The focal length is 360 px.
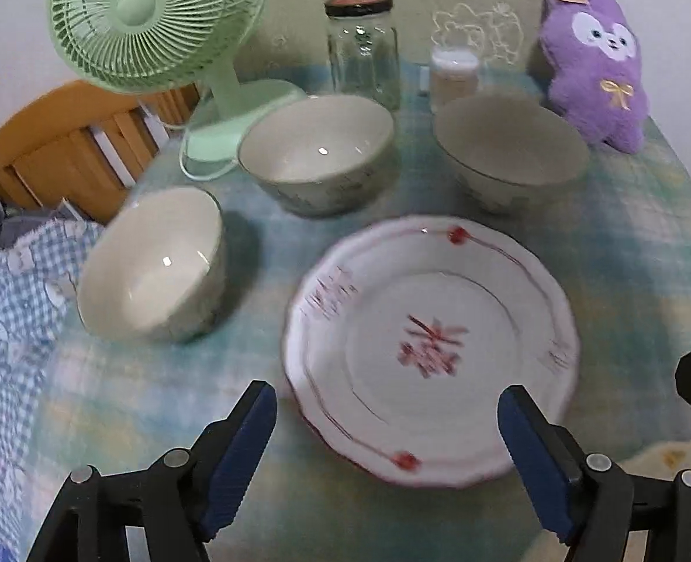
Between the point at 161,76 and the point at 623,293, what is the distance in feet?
1.459

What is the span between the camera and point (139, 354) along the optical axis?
0.841 ft

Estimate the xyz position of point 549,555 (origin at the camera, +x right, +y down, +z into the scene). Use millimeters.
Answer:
(93, 133, 113)

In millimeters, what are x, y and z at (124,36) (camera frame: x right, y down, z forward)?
(-192, -203, 206)

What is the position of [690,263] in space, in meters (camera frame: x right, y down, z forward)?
(0.327, -0.020, 0.224)

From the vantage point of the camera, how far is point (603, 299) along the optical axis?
0.224m

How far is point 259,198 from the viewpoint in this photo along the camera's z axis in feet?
1.090

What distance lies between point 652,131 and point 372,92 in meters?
0.404

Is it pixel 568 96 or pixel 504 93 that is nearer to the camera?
pixel 568 96

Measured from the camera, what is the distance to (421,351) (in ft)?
0.725

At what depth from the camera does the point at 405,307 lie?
239mm

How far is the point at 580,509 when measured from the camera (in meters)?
0.054

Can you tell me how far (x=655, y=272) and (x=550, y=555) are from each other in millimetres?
251

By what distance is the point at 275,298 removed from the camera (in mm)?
267

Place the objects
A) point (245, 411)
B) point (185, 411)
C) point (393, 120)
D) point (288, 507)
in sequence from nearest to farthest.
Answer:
point (245, 411)
point (288, 507)
point (185, 411)
point (393, 120)

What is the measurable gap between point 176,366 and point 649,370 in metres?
0.354

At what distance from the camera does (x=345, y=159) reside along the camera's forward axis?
1.003ft

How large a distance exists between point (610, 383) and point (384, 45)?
36.4 cm

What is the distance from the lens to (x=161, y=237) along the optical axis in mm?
255

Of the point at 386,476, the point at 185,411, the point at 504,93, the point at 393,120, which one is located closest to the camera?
the point at 386,476

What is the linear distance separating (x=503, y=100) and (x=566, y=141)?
68mm

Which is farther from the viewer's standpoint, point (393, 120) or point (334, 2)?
point (334, 2)

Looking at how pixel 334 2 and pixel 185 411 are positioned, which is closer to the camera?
pixel 185 411
